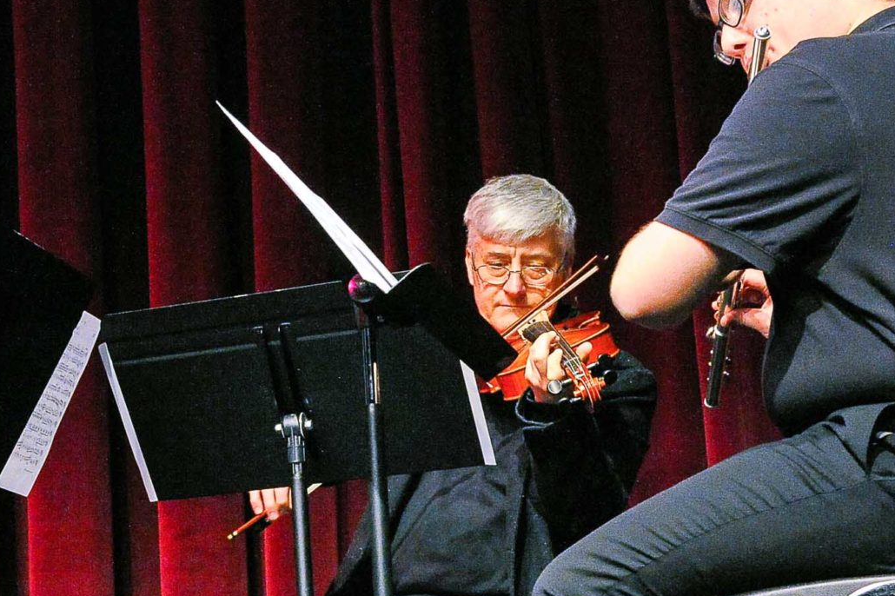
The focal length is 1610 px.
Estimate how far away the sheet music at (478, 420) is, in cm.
226.4
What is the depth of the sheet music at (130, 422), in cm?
247.1
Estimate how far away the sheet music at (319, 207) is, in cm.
196.7
